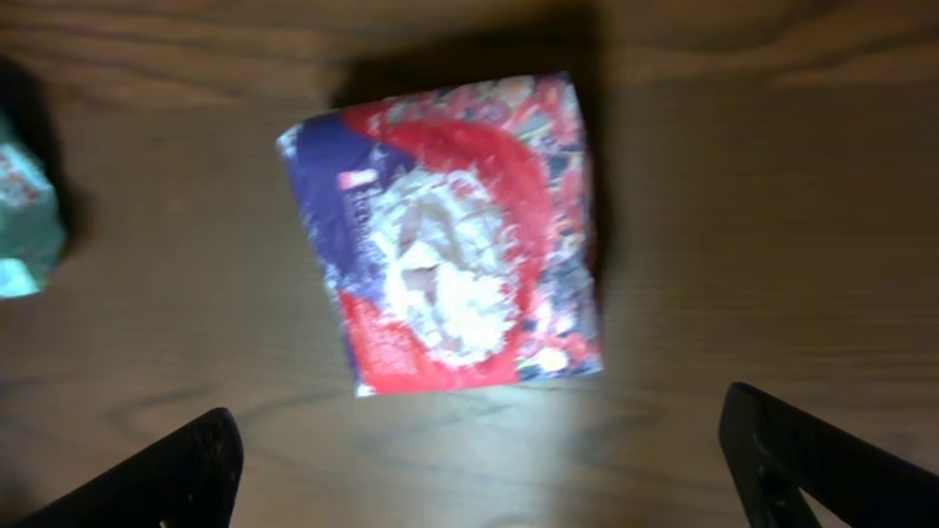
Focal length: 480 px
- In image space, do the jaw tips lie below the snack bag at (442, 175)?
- Yes.
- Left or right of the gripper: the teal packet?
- Left.
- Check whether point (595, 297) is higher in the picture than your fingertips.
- Yes.
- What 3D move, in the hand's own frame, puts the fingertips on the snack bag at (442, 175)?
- Left 0.9 cm, up 2.7 cm, forward 10.1 cm.
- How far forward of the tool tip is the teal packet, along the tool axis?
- 17.2 cm.
